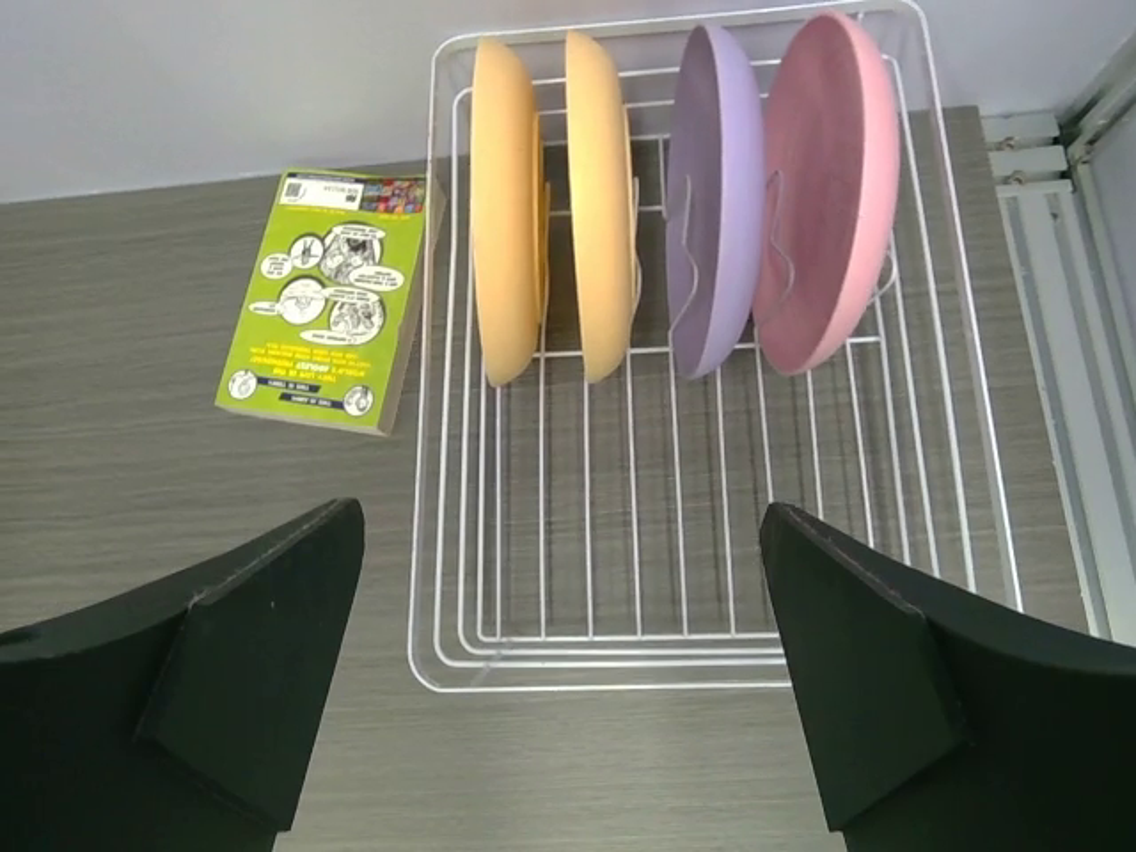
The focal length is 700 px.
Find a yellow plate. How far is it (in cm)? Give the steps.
Location: (606, 283)
Edge pixels: (594, 40), (611, 371)
Span in the image = sqrt((611 - 594)^2 + (371 - 40)^2) = 331 px
Real span: about 16.9 cm
Depth = focal length * real span / span in the image = 700 * 16.9 / 331 = 35.7 cm
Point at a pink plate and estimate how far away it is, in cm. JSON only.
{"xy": [829, 107], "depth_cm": 35.0}
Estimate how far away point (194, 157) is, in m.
0.545
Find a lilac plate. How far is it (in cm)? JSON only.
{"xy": [716, 164], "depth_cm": 32.8}
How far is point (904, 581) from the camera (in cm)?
9.6
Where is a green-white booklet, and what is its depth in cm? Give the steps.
Location: (332, 300)
Edge pixels: (301, 420), (361, 174)
Span in the image = sqrt((361 - 301)^2 + (420 - 174)^2) = 253 px
Real span: about 19.6 cm
Depth = focal length * real span / span in the image = 700 * 19.6 / 253 = 54.2 cm
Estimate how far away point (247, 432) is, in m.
0.520
